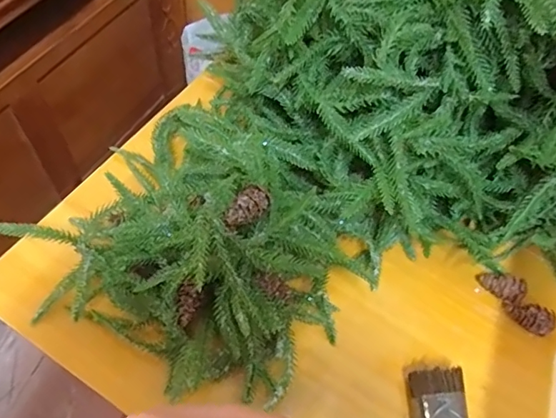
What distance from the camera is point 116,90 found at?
34.75 inches

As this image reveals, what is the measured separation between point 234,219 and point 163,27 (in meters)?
0.71

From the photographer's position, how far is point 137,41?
865mm

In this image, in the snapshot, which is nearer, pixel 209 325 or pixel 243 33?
pixel 209 325

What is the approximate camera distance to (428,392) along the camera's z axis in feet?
1.15

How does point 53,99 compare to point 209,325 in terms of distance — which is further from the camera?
point 53,99

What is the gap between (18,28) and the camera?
665 millimetres

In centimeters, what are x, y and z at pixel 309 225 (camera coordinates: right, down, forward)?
(2.3, 1.2, 36.4)

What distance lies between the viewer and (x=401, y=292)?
1.398 feet

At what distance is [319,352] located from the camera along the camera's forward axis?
16.56 inches

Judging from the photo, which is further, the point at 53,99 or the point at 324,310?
the point at 53,99

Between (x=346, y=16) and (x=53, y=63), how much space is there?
519 mm

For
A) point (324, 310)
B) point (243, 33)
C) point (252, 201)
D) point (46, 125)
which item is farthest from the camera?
point (46, 125)

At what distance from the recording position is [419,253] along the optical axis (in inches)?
17.28

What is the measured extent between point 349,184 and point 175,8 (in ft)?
2.27

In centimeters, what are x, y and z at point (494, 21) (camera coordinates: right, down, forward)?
(14.8, -12.8, 34.1)

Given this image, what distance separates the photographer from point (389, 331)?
1.359 feet

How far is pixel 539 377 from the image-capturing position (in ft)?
1.26

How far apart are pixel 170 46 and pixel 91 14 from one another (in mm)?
235

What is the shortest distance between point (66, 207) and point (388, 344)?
0.30 meters

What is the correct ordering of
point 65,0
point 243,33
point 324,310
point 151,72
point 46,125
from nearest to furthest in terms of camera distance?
point 324,310 < point 243,33 < point 65,0 < point 46,125 < point 151,72

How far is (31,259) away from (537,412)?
0.41 metres

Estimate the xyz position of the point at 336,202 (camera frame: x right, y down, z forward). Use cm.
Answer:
(4.5, -0.5, 38.8)
